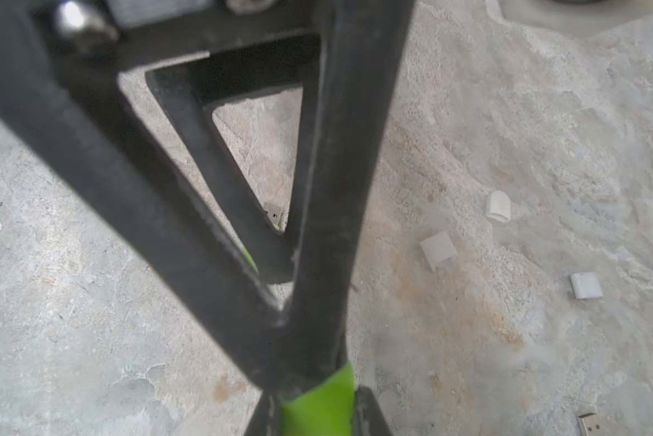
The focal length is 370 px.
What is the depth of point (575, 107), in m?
0.329
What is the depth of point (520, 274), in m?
0.260
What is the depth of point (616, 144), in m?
0.323
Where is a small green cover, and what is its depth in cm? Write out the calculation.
Location: (317, 409)
Opposite edges: (281, 402), (354, 400)
Apparent size = √((354 − 281)² + (402 − 400)²) = 73 px
Physical size ≈ 1.7 cm
Distance = focal length × physical size ÷ apparent size = 370 × 1.7 ÷ 73 = 8.6 cm
